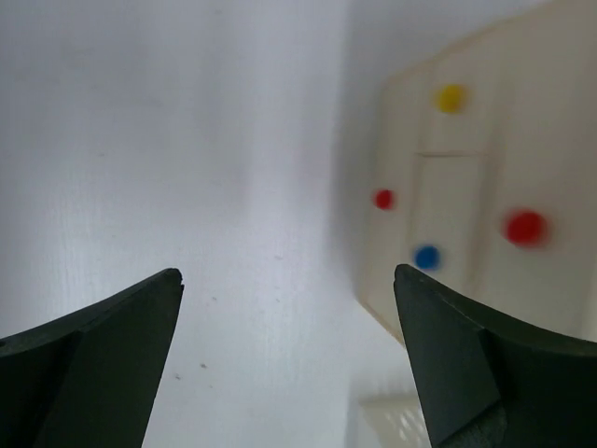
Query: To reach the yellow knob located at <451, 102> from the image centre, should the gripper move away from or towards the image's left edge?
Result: away from
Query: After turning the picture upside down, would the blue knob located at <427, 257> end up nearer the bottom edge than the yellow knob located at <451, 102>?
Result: no
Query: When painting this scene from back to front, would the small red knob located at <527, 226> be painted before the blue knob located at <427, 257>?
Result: no
